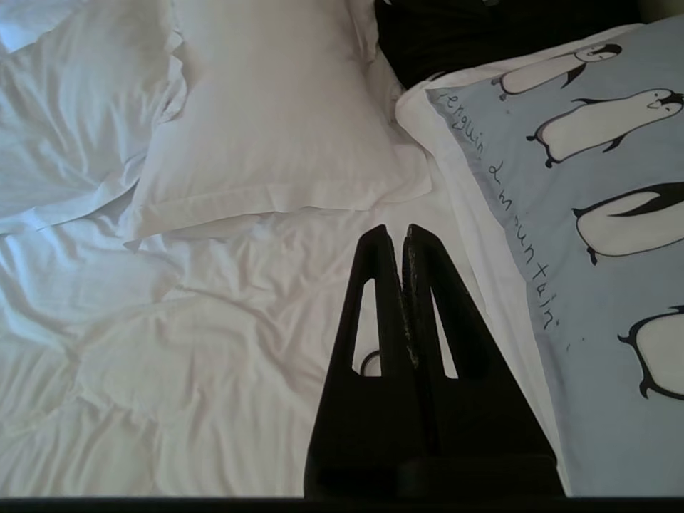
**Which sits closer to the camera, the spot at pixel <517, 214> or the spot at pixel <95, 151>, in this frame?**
The spot at pixel <517, 214> is the nearer one.

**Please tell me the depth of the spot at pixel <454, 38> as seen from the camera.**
The depth is 808 mm.

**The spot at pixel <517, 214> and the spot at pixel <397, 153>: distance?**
roughly 323 mm

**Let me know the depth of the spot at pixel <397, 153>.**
The spot at pixel <397, 153> sits about 743 mm away.

